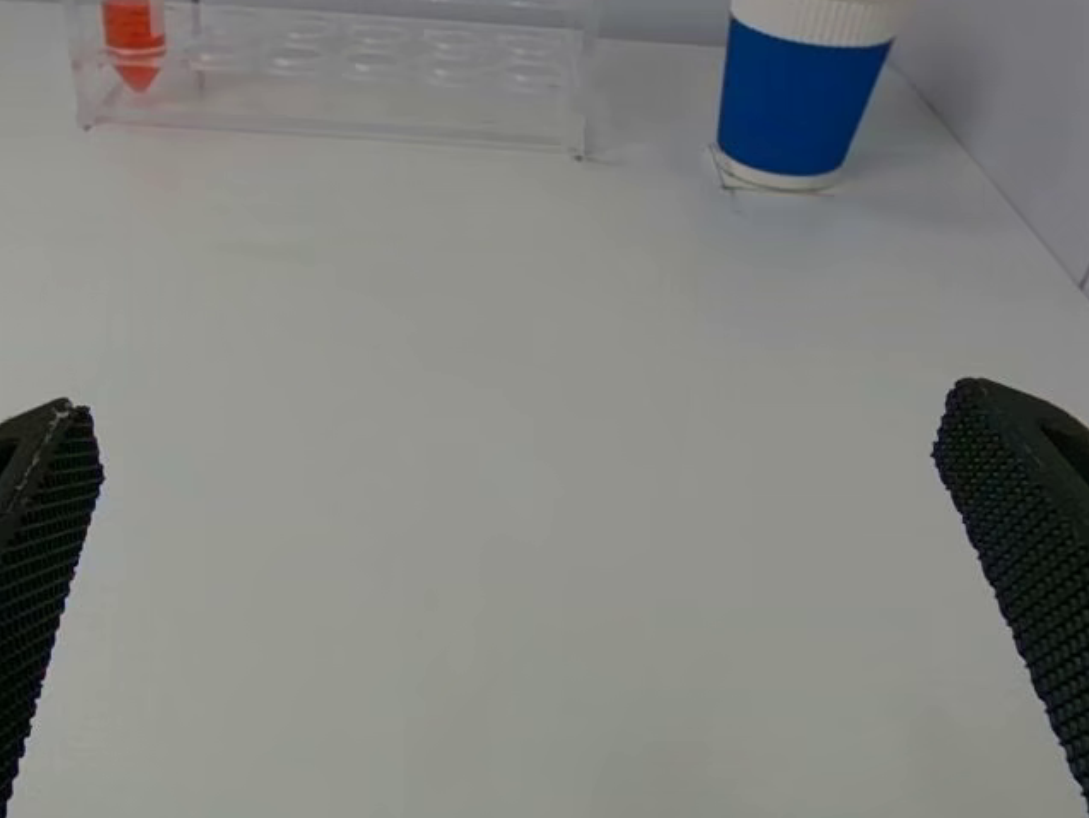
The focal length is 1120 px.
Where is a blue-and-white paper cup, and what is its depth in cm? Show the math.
Position in the image: (807, 26)
Edge pixels: (728, 58), (877, 73)
Apparent size = √((877 - 728)² + (73 - 58)²) = 150 px
Actual size ≈ 6.2 cm
Distance = focal length · actual size / apparent size = 1120 · 6.2 / 150 = 46.3 cm
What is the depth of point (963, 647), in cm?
29.2
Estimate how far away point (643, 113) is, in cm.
56.6
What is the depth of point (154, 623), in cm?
28.3
